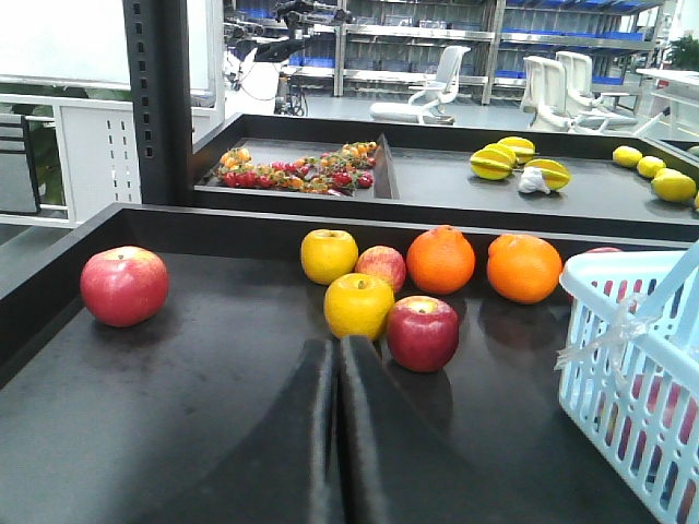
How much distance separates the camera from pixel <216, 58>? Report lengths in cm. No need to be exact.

Roughly 139 cm.

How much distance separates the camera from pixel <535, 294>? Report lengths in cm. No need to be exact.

Roughly 72 cm.

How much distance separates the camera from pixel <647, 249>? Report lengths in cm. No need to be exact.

Roughly 80 cm.

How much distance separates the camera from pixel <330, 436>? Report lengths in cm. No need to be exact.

Roughly 8 cm.

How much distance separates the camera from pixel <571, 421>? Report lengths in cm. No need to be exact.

Roughly 53 cm.

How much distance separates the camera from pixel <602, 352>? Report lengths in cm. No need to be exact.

Roughly 46 cm.

